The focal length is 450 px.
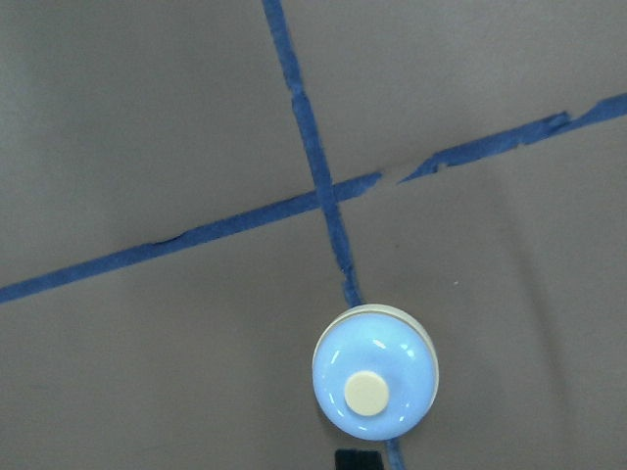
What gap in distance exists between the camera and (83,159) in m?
0.277

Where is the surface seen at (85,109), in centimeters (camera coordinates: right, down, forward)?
(-14.0, -7.6, 27.7)

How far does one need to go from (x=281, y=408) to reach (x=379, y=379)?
78 millimetres

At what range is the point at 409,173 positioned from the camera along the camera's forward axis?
23.6 centimetres

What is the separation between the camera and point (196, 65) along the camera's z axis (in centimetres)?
26.1

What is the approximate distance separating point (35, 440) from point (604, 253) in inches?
13.62

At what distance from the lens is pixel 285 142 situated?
9.85 inches

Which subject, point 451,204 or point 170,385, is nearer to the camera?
point 451,204

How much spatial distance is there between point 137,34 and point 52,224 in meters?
0.128

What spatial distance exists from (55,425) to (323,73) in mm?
269

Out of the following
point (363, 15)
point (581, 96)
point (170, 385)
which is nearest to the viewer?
point (581, 96)

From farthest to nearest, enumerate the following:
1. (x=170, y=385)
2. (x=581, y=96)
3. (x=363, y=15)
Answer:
(x=170, y=385) → (x=363, y=15) → (x=581, y=96)

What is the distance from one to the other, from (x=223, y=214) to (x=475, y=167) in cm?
13.8

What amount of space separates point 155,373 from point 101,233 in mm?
90

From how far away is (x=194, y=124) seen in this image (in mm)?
261

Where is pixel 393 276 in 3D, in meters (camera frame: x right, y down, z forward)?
(0.041, 0.023, 0.238)

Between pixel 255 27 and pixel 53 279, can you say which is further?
pixel 53 279

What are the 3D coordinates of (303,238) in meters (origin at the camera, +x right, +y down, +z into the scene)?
(-0.006, 0.003, 0.248)

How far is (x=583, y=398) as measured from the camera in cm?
21.9

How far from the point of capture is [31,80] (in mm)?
285

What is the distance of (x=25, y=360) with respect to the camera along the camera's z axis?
28.7 cm

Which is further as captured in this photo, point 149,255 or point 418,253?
point 149,255

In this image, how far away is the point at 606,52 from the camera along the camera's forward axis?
21.6 cm
